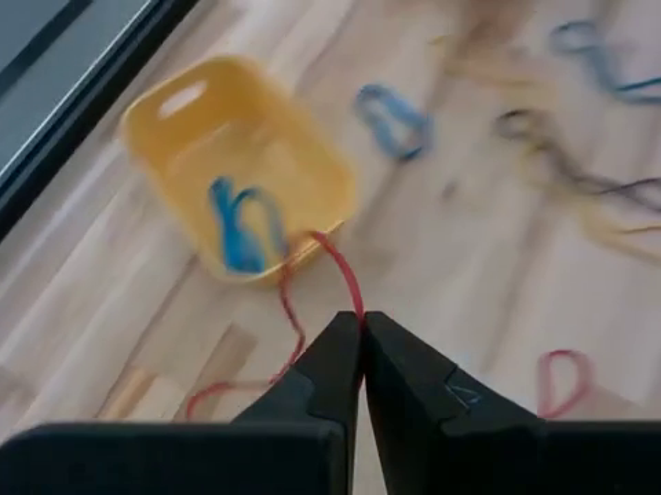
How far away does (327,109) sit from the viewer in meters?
0.363

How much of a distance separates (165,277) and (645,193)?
1.177ft

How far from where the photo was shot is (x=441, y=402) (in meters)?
0.063

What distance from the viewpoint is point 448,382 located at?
2.74 inches

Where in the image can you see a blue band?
(237, 226)

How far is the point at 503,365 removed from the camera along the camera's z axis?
0.295m

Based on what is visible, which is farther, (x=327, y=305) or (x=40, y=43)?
(x=40, y=43)

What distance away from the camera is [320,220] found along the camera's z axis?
32.5 cm

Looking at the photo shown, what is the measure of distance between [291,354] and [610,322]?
0.714ft

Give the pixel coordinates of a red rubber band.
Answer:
(317,297)

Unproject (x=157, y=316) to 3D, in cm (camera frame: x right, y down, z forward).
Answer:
(-12.1, 4.8, 30.7)

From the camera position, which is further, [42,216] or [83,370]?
[42,216]

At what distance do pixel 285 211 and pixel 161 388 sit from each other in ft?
0.486

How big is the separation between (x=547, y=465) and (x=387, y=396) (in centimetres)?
4.6

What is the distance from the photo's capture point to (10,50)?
1.474 m

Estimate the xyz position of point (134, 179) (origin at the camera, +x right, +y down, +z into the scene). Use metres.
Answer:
(-0.153, -0.053, 0.342)

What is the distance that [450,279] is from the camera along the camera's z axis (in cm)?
31.5

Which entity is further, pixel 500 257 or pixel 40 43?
pixel 40 43

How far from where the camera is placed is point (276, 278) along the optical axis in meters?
0.286
